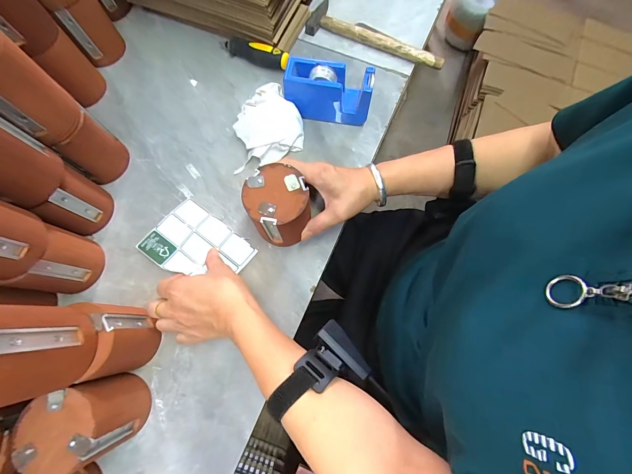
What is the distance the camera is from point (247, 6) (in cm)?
45.2

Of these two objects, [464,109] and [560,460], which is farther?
[464,109]

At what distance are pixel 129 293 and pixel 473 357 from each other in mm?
423

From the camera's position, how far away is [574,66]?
1.08 metres

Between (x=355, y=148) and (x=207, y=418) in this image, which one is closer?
(x=207, y=418)

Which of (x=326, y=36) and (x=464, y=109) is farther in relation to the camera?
(x=464, y=109)

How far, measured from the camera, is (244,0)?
1.461 ft

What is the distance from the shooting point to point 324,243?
435mm

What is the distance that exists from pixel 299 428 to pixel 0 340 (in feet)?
0.78

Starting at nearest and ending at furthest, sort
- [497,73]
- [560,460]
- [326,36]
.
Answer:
[560,460], [326,36], [497,73]

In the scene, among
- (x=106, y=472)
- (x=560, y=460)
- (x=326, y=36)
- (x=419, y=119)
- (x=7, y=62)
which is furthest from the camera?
(x=419, y=119)

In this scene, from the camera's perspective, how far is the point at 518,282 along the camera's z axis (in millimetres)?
199

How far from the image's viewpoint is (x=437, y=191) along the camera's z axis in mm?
392

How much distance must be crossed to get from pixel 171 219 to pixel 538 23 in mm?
1402

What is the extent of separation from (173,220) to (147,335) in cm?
16.2

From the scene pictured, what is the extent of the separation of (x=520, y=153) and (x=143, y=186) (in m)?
0.51

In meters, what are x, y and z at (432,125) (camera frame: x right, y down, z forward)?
(0.485, -0.465, 1.265)

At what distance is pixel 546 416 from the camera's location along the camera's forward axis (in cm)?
15.3

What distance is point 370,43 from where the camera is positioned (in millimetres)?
530

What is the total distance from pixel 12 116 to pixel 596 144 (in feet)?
1.76

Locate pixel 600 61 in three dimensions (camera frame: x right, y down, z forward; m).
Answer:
(1.017, -0.626, 1.081)

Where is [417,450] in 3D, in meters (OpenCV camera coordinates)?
(0.087, 0.183, 0.260)

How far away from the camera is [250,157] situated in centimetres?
46.4
